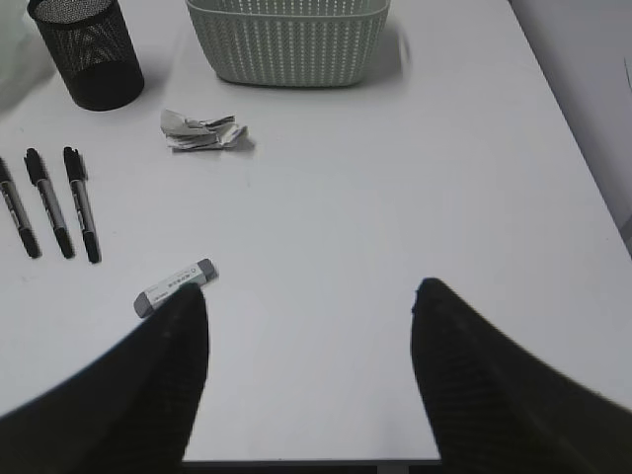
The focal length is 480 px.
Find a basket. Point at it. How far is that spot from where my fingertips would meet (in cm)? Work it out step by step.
Where the fingertips would meet: at (313, 320), depth: about 12.1 cm
Basket: at (288, 40), depth: about 46.7 cm
Forward = object depth - fingertip depth = 46.7 - 12.1 = 34.6 cm
Right of the fingertips: about -2.7 cm
Down from the fingertips: about -19.6 cm
Distance = sqrt(forward^2 + right^2 + down^2) = sqrt(34.6^2 + (-2.7)^2 + (-19.6)^2) = 39.9 cm
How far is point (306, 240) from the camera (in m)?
0.403
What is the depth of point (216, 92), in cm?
51.7
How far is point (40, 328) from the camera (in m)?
0.356
